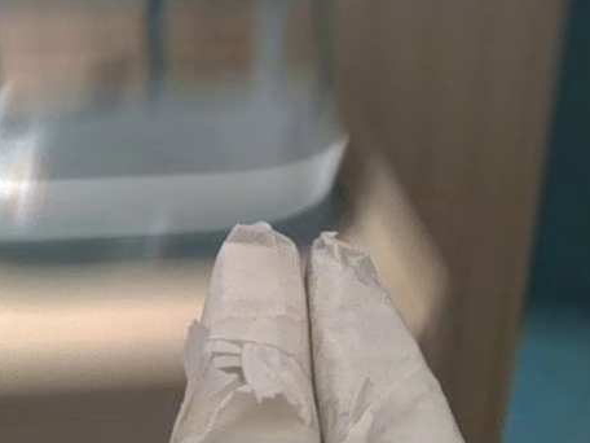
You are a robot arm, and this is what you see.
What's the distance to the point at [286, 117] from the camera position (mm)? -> 967
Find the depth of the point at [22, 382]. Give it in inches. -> 21.4
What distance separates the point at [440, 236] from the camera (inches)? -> 51.3
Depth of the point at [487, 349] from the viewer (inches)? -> 55.0
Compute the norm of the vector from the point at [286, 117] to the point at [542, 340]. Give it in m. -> 1.381
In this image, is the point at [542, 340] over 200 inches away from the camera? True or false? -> False.
